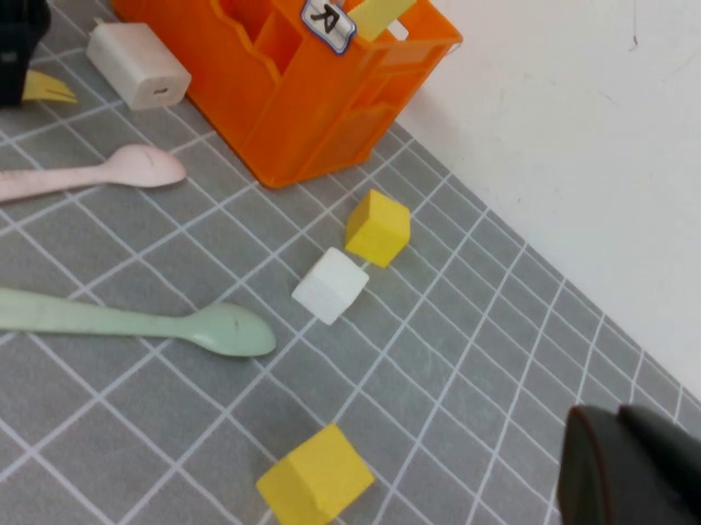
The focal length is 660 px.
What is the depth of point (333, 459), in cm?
31.8
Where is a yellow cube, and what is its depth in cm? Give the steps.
Location: (378, 232)
Endpoints: (365, 257), (393, 200)
Apparent span = √((393 - 365)² + (257 - 200)²) = 64 px
Physical span ≈ 4.7 cm
Depth = focal length × physical span / apparent span = 660 × 4.7 / 64 = 48.5 cm
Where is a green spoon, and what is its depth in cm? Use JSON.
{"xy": [225, 328], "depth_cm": 35.9}
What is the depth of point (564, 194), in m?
0.617
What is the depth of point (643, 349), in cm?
63.7
